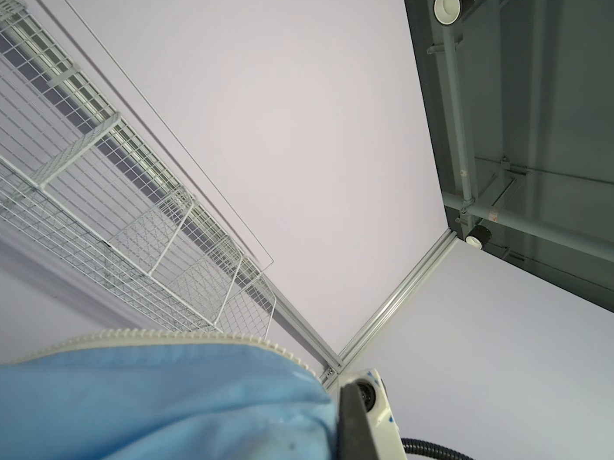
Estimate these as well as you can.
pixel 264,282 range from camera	23.3 inches
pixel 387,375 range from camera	31.0 inches
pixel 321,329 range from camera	29.4 inches
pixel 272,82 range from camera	18.9 inches
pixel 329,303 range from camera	28.9 inches
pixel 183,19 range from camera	15.6 inches
